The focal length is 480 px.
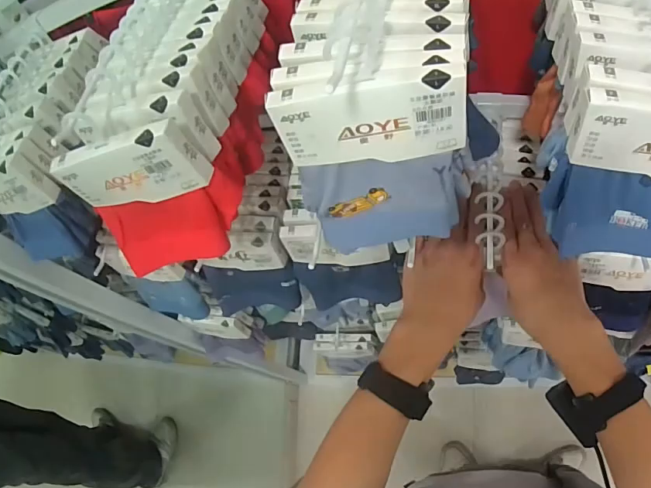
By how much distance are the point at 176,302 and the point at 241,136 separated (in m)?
0.355

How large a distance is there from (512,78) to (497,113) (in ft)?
0.160

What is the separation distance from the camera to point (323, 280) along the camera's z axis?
61.4 centimetres

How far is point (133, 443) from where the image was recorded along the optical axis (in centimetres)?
143.1

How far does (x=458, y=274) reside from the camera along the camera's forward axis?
43.0 centimetres

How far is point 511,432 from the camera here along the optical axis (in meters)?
1.251

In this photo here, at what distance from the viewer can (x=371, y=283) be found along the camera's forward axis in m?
0.599

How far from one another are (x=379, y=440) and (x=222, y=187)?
0.803ft

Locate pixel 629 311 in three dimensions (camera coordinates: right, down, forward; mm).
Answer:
(379, 79, 505)

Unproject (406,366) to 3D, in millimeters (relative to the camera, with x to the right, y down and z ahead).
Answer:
(69, 106, 401)

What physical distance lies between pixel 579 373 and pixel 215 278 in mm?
470

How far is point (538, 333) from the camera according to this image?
386 mm

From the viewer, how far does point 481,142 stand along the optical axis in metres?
0.424

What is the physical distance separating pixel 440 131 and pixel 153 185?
0.707 feet

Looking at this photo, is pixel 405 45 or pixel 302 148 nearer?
pixel 405 45

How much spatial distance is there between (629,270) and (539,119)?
8.25 inches

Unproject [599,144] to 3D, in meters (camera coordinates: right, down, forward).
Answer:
(0.163, -0.068, 0.255)

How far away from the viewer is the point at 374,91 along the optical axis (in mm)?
271

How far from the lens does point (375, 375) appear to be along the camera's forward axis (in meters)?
0.416
